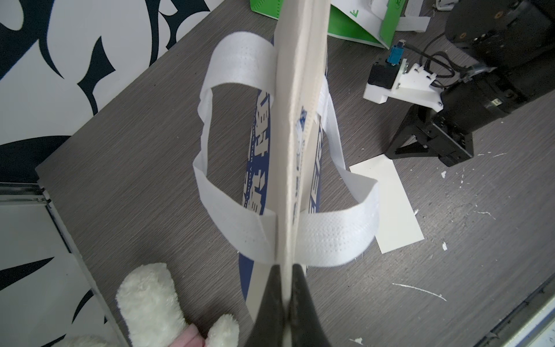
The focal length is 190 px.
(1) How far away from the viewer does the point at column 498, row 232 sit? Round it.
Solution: about 12 in
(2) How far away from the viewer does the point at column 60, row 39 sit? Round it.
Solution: about 12 in
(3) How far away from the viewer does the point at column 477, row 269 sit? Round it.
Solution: about 11 in
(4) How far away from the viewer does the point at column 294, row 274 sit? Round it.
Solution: about 3 in
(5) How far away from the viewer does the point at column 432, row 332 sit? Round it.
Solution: about 11 in
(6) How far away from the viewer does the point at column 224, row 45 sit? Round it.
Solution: about 4 in
